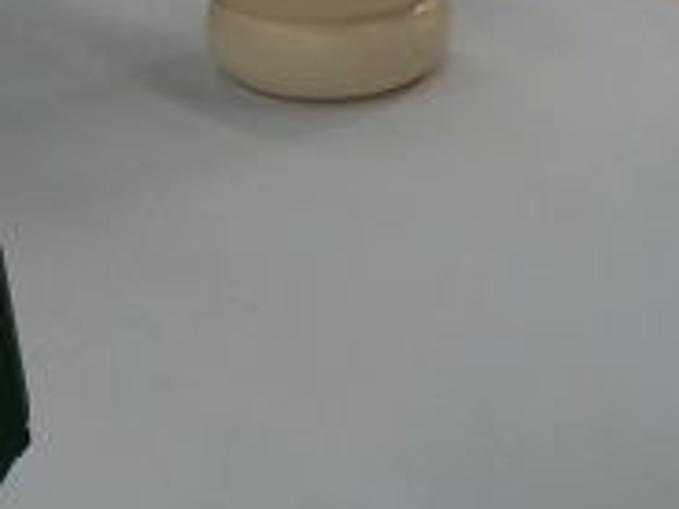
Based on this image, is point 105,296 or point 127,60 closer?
point 105,296

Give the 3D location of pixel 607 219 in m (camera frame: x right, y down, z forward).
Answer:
(0.083, -0.011, 0.247)

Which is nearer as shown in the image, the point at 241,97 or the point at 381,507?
the point at 381,507

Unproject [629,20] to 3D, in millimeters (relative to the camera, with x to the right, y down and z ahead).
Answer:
(140, -113, 387)

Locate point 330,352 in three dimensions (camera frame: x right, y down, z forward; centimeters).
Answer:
(-0.2, 2.5, 20.4)

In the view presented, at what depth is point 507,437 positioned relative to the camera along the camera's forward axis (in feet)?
0.58

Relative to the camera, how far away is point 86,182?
279 millimetres

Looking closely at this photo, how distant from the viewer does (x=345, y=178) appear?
274mm

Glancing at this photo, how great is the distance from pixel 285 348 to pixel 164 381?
31mm

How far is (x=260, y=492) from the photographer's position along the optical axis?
168 mm

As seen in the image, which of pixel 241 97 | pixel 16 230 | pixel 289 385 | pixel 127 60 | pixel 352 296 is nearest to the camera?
pixel 289 385

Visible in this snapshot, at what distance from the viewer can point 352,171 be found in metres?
0.28

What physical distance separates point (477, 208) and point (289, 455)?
113 mm

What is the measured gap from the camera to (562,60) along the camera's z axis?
349 mm

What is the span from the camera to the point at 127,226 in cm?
25.5

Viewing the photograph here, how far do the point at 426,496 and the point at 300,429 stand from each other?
3.3cm

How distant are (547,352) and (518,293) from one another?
0.081 ft

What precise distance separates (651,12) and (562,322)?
252 millimetres

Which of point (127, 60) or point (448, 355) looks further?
point (127, 60)

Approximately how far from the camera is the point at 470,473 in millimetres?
169

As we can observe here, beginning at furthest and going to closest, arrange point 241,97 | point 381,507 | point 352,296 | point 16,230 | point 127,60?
point 127,60 → point 241,97 → point 16,230 → point 352,296 → point 381,507

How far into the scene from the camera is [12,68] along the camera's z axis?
0.37 metres

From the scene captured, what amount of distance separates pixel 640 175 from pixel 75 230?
186 mm
